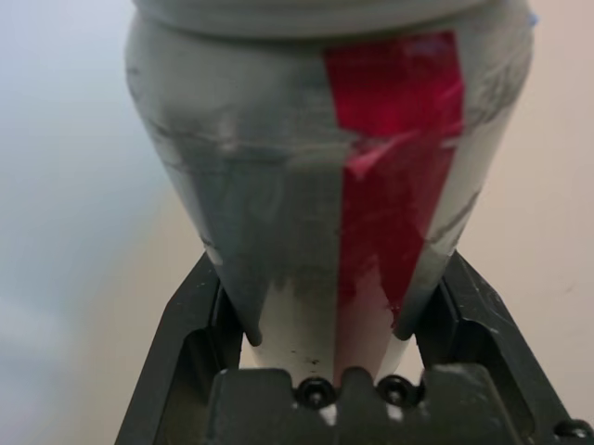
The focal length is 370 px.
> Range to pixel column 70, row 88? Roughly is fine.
36 cm or so.
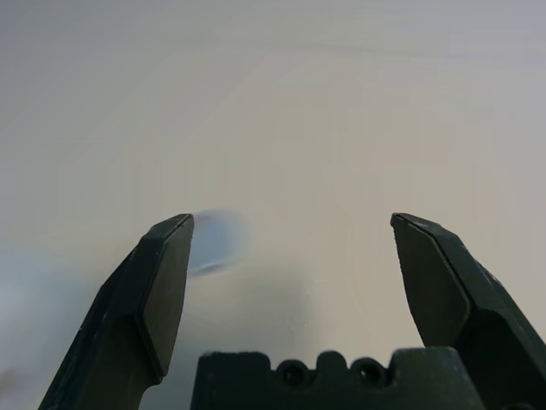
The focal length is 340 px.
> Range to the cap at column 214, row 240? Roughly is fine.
26 cm or so.
